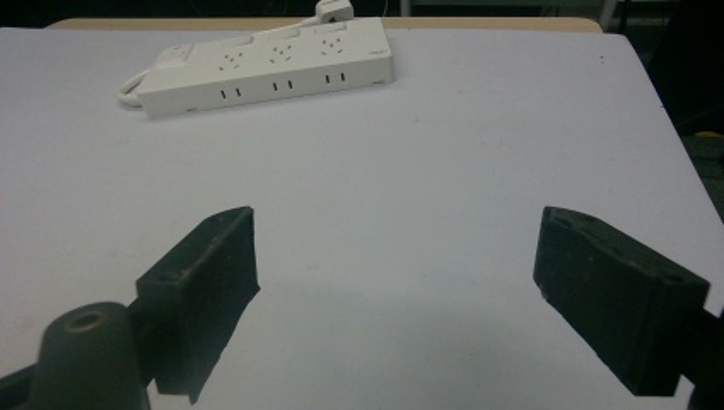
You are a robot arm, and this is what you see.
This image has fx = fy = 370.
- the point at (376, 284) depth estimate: 7.2 in
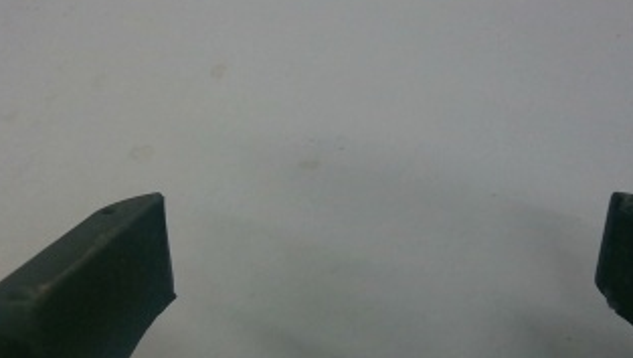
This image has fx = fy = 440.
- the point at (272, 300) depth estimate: 4.7 in
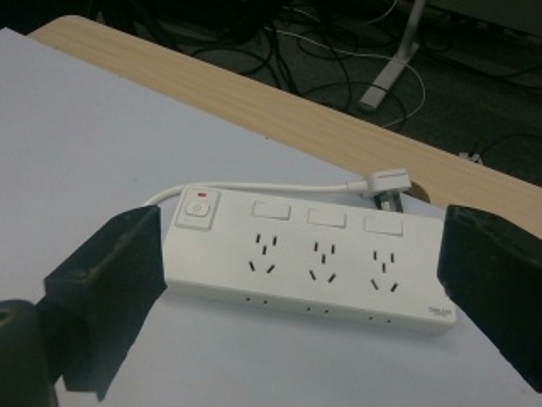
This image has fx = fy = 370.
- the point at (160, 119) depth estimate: 15.3 in
